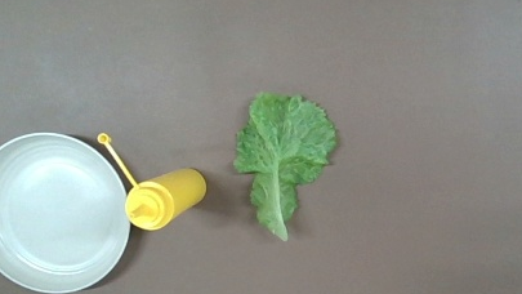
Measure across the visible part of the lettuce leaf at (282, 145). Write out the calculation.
Actual span ≈ 14.1 cm
Edge pixels: (251, 203), (308, 100)
Apparent span = √((308 − 251)² + (203 − 100)²) = 118 px
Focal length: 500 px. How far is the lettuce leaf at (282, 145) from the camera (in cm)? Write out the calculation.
Depth = focal length × actual span / apparent span = 500 × 14.1 / 118 = 59.7 cm
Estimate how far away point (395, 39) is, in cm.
59.0
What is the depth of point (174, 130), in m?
0.611
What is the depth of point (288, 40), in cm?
59.4
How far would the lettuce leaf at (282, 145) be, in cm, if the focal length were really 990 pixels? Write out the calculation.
Depth = focal length × actual span / apparent span = 990 × 14.1 / 118 = 118.3 cm
